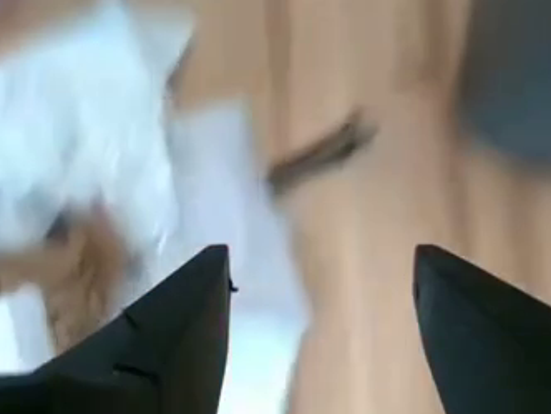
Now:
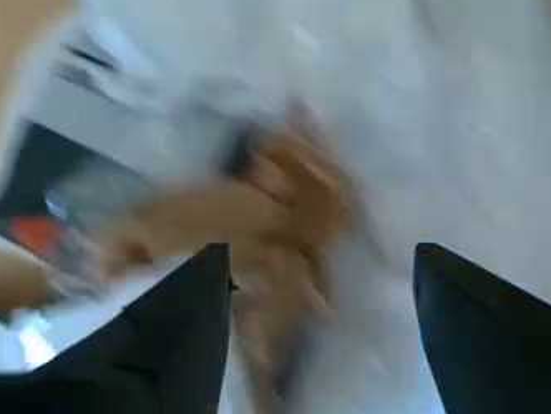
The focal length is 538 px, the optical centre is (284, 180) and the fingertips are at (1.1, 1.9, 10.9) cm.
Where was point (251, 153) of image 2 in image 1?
[67, 230]
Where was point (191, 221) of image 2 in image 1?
[29, 270]
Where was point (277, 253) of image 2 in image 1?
[80, 291]
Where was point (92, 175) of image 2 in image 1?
out of view
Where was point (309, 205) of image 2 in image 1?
[101, 261]
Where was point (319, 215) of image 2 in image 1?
[107, 268]
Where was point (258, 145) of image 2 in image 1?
[71, 224]
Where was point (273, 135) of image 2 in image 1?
[79, 219]
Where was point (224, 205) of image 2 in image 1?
[50, 260]
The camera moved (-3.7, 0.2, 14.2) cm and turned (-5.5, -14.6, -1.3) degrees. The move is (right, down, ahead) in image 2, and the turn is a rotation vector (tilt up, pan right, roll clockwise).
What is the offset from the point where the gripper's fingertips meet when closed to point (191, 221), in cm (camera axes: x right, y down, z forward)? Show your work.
Match in image 1: (29, 270)
Lens distortion: too large to triangulate
Depth ≈ 19.1 cm
Right of the camera = (x − centre x) × depth ÷ focal length = (191 − 284) × 19.1 ÷ 538 = -3.3 cm
Down from the camera = (y − centre y) × depth ÷ focal length = (221 − 180) × 19.1 ÷ 538 = 1.5 cm
From the fingertips = (right, down, depth) − fingertips = (-3.3, 1.5, 19.1) − (1.1, 1.9, 10.9) = (-4.4, -0.4, 8.2) cm
Would closing now pinch that exact spot? no
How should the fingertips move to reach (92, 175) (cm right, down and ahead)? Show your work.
Match in image 1: out of view, so can't triangulate
Depth ≈ 21.7 cm
Right of the camera = (x − centre x) × depth ÷ focal length = (92 − 284) × 21.7 ÷ 538 = -7.7 cm
Down from the camera = (y − centre y) × depth ÷ focal length = (175 − 180) × 21.7 ÷ 538 = -0.2 cm
From the fingertips = (right, down, depth) − fingertips = (-7.7, -0.2, 21.7) − (1.1, 1.9, 10.9) = (-8.8, -2.1, 10.8) cm
Would closing now pinch that exact spot? no
